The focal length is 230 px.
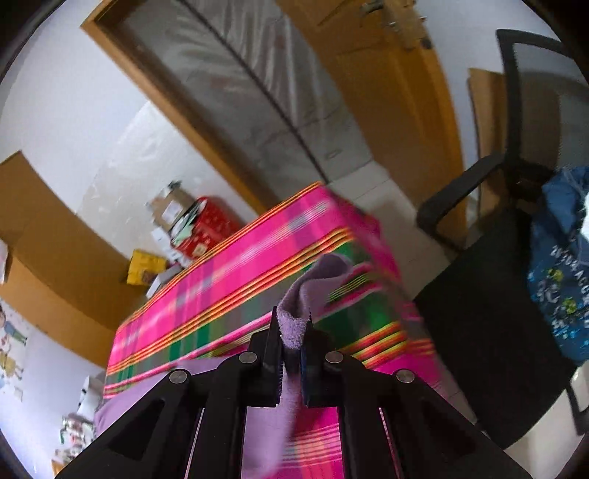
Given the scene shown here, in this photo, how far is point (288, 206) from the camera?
0.38 m

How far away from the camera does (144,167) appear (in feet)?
3.23

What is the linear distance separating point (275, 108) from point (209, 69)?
48.8 cm

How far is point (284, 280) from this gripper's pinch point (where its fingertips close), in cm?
15.4

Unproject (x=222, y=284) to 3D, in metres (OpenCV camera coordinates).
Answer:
(-0.116, 0.051, 0.354)

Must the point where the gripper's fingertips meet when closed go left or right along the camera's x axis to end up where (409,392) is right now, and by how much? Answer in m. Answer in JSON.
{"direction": "right", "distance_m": 0.037}

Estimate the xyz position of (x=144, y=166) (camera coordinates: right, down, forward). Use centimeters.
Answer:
(-81.6, -47.4, 98.2)

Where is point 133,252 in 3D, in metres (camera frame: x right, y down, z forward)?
(-1.143, -0.006, 1.322)

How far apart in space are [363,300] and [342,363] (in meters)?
0.14

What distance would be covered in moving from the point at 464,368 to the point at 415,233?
0.85m

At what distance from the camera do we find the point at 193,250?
1.08 meters

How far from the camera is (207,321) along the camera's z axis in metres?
0.32

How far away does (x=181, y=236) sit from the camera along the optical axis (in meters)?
1.03

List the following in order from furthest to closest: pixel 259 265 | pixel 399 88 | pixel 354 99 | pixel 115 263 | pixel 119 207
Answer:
1. pixel 115 263
2. pixel 119 207
3. pixel 354 99
4. pixel 399 88
5. pixel 259 265

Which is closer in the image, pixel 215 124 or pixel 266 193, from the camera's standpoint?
pixel 215 124

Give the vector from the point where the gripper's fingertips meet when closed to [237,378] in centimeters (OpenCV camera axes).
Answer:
(-2.0, 0.6, -6.3)

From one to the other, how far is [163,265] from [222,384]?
1.57 meters

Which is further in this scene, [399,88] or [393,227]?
[393,227]

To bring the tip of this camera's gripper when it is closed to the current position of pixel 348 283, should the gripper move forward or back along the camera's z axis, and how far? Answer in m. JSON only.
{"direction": "forward", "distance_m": 0.099}

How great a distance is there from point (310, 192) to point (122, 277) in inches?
58.98

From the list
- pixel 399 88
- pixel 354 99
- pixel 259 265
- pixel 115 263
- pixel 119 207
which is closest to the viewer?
pixel 259 265

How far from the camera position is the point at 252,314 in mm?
277

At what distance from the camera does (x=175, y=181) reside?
108.7cm

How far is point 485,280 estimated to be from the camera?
0.36 m

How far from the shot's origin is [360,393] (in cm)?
6.0

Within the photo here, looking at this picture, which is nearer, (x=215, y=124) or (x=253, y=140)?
(x=215, y=124)
